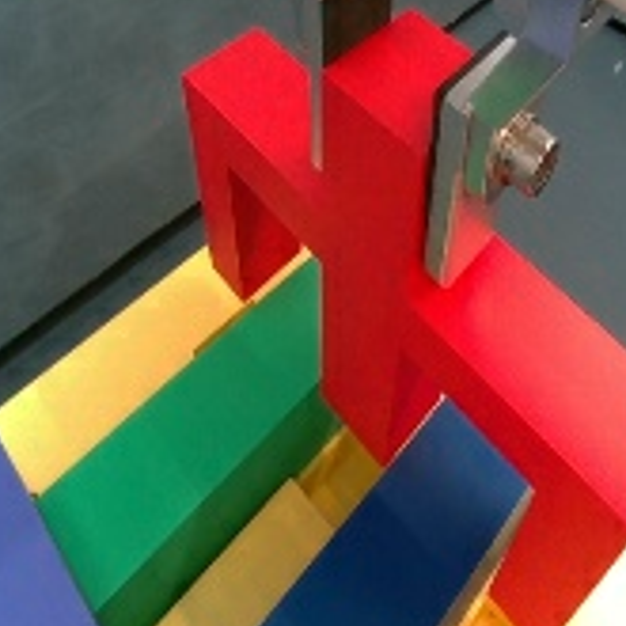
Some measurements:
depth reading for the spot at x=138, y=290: 13.8 inches
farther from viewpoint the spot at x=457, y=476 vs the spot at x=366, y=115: The spot at x=457, y=476
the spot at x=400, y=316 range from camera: 5.8 inches
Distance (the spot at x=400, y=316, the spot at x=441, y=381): 0.6 inches
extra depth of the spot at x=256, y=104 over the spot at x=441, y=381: 1.3 inches
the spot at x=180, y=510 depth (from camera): 7.4 inches
